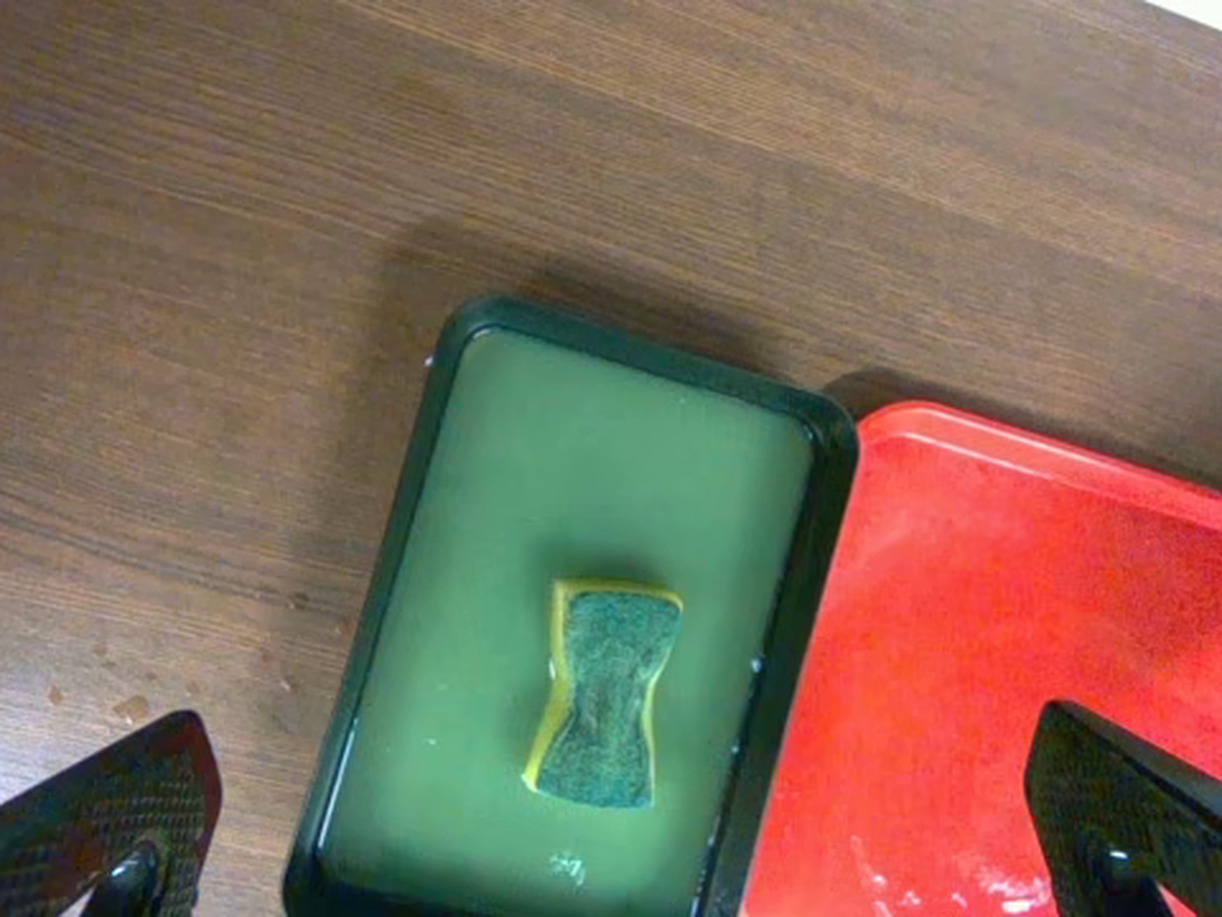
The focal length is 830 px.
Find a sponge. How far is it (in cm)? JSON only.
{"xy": [617, 620], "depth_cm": 35.7}
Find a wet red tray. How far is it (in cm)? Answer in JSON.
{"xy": [1052, 574], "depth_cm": 42.2}
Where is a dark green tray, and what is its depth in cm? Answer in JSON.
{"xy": [833, 480], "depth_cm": 37.7}
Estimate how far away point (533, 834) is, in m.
0.370
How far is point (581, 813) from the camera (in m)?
0.374
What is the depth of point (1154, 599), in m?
0.431
